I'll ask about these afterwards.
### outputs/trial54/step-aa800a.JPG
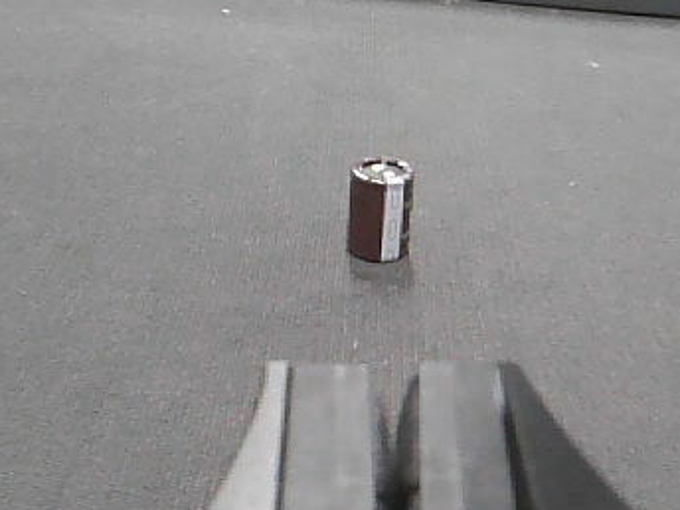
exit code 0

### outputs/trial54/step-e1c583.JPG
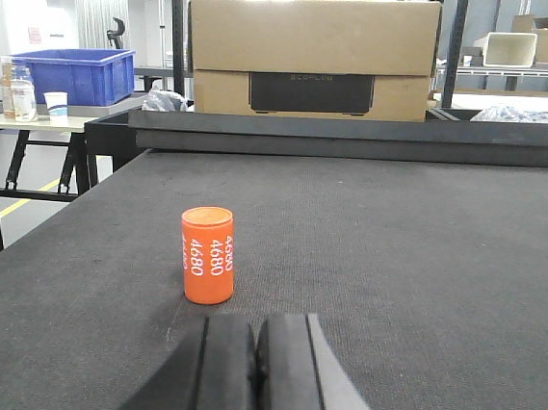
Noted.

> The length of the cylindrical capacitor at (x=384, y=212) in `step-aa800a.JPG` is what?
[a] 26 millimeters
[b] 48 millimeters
b
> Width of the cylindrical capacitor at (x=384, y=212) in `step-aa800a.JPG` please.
28 millimeters
